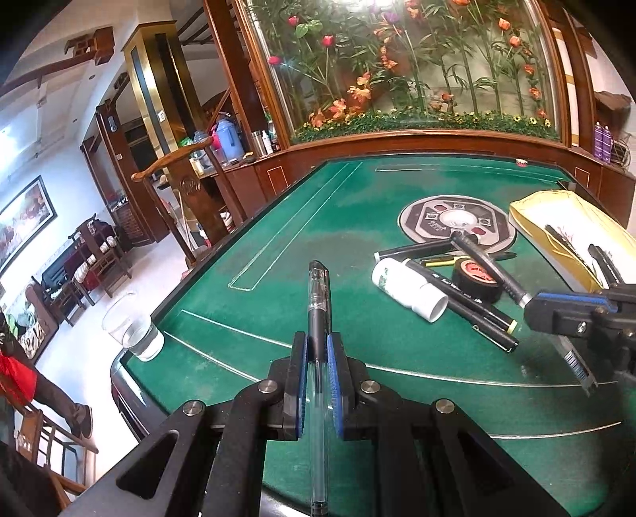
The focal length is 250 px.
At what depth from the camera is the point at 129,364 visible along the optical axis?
261 millimetres

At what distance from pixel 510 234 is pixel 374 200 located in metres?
0.261

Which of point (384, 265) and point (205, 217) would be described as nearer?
point (384, 265)

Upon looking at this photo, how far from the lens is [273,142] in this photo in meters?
1.479

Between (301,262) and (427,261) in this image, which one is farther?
(301,262)

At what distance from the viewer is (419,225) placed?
34.0 cm

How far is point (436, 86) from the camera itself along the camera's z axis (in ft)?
2.970

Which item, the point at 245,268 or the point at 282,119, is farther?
the point at 282,119

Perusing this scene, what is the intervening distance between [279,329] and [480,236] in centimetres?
29.3

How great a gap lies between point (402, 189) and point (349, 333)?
35.6 cm

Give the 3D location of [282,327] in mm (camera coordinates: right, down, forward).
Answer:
(-34, 57, 256)

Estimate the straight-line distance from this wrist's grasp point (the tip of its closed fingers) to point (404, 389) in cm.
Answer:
9.8

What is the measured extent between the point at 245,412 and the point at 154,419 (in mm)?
211

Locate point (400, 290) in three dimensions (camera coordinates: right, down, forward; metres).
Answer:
(0.081, 0.015, 0.219)

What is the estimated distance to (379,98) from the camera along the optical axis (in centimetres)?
108.3

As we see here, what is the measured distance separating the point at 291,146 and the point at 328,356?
5.331 feet

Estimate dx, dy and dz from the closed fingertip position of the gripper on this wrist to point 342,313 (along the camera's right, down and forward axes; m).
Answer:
(0.029, 0.006, 0.119)

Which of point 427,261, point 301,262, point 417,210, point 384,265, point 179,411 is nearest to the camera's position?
point 179,411

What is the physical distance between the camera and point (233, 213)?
1731 millimetres

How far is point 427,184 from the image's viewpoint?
0.453 m

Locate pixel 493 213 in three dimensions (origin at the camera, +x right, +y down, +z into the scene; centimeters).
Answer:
(29.4, -10.0, 31.2)

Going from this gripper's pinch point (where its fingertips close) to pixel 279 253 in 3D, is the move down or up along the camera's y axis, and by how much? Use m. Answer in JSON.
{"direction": "up", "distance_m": 0.068}

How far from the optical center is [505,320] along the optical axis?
16.6 centimetres

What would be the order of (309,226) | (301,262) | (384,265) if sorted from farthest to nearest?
(309,226) → (301,262) → (384,265)

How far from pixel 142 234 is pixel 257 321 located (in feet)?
13.327

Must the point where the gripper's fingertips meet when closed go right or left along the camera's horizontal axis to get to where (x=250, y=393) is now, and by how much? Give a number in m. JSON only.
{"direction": "left", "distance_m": 0.022}

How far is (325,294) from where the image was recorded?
14.2 centimetres
